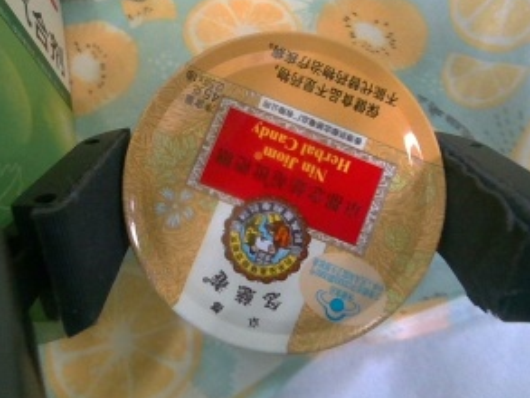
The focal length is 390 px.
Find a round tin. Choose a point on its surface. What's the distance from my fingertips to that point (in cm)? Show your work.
Where the fingertips would meet: pixel (268, 175), depth ≈ 10.8 cm
Round tin: pixel (284, 189), depth ≈ 7.8 cm
Ahead = object depth - fingertip depth = 7.8 - 10.8 = -3.0 cm
Right of the fingertips ≈ 0.2 cm
Down from the fingertips ≈ 0.4 cm
Straight-line distance = √(ahead² + right² + down²) = √((-3.0)² + 0.2² + 0.4²) = 3.0 cm
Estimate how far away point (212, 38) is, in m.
0.171
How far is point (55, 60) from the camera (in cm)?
14.5
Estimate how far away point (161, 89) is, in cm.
7.9
